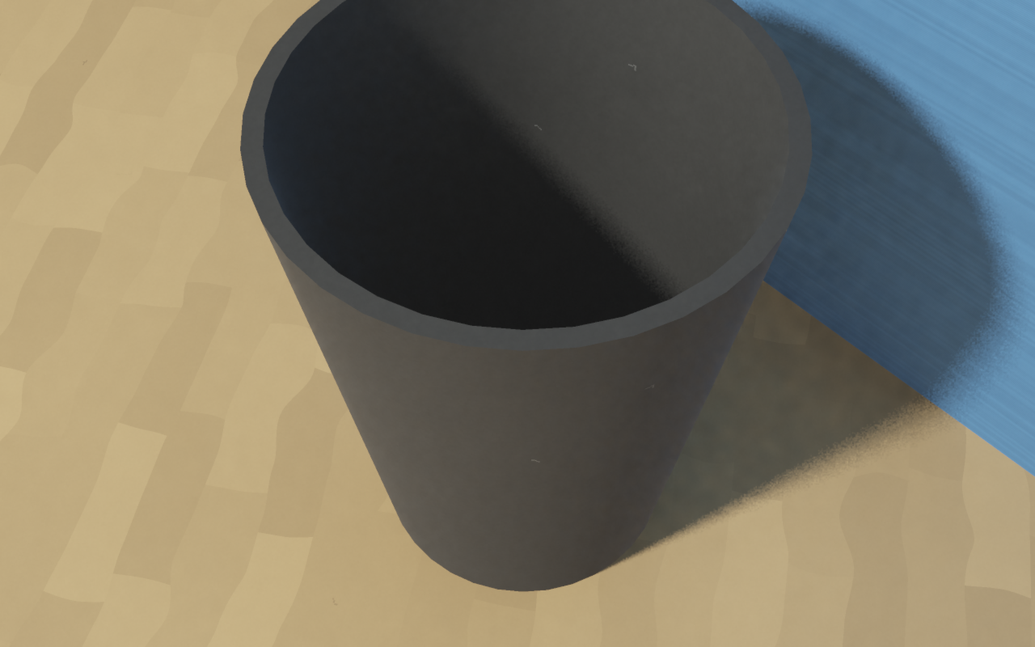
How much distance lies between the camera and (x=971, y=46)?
0.196 m

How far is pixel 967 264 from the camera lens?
0.225 metres

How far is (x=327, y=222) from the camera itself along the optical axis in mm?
197

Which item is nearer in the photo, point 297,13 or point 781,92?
point 781,92

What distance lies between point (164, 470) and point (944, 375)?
155 millimetres

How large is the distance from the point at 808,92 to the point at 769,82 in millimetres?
57

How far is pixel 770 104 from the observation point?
0.576 ft

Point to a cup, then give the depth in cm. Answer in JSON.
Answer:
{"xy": [525, 230], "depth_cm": 23.2}

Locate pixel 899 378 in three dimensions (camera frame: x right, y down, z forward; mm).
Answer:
(79, 11, 259)

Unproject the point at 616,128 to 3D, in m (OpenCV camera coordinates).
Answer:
(0.017, -0.033, 0.210)

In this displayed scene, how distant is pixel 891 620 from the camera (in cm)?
22.8

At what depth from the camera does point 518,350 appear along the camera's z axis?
14.7cm

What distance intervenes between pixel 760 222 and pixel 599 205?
0.053 metres

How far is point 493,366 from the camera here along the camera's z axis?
151mm

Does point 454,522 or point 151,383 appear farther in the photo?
point 151,383

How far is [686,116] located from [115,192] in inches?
5.90

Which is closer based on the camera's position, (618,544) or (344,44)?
(344,44)

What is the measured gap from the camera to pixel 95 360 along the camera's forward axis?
262 mm
